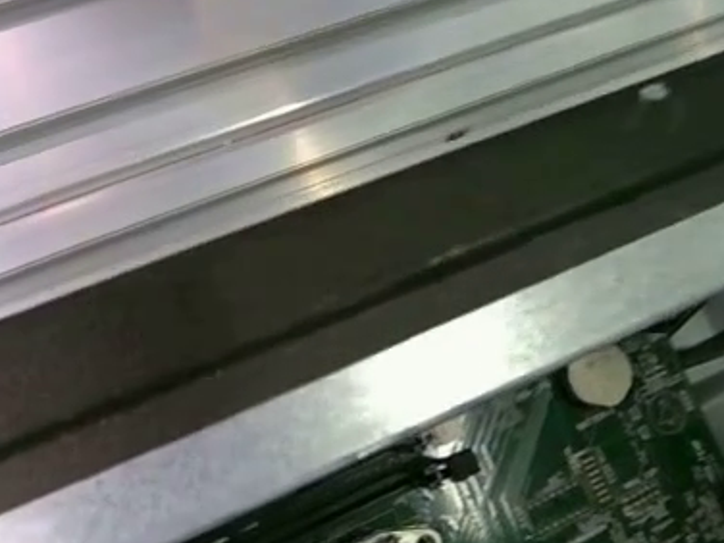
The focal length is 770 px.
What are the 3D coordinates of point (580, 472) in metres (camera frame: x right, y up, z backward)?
(0.061, -0.057, -0.225)

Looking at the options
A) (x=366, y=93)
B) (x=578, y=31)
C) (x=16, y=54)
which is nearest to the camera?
(x=16, y=54)

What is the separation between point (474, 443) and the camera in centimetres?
21.6

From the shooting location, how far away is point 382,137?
0.25m

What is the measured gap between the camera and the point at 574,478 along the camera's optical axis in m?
0.22

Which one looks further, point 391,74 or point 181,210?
point 391,74

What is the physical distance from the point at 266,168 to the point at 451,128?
0.06 meters

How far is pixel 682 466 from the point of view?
0.23m

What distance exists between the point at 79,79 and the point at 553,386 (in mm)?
166

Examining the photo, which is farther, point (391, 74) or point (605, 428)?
point (391, 74)

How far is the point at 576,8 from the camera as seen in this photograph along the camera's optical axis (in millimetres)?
280

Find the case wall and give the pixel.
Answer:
[228, 326]

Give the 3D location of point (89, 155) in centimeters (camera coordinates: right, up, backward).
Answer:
(-8.1, 3.5, -22.0)

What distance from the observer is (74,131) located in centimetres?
21.9

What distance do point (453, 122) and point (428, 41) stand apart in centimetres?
2.9

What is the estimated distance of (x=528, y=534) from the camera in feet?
0.71

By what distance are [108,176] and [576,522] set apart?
16.7 cm

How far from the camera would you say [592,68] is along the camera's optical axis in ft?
0.90
